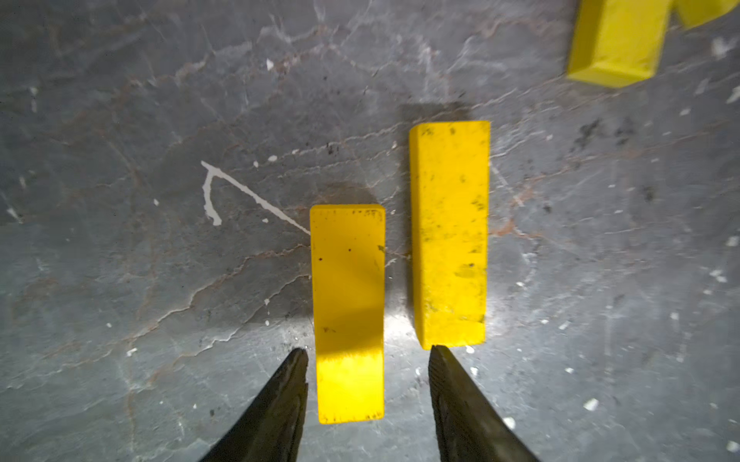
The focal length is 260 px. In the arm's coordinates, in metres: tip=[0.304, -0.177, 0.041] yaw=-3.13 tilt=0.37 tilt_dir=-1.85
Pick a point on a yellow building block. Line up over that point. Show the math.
Yellow building block: at (620, 27)
Spot straight below the gripper: (365, 344)
Error right in the image ≈ 0.101 m
Error up in the image ≈ 0.121 m
Image right, in the arm's axes = (cos(yaw), sin(yaw)) = (cos(-3.13), sin(-3.13)) = (-1.000, -0.012)
Image up, in the arm's axes = (-sin(yaw), cos(yaw)) = (0.012, -1.000)
Move = error right * image right + error up * image up = 0.101 * (-1.000, -0.012) + 0.121 * (0.012, -1.000) = (-0.100, -0.122) m
Target = tip + move = (0.304, -0.177) + (-0.100, -0.122) = (0.204, -0.299) m
Distance to move = sqrt((-0.100)^2 + (-0.122)^2) = 0.158 m
Lined up to begin with (within 0.02 m)? 0.158 >= 0.02, so no
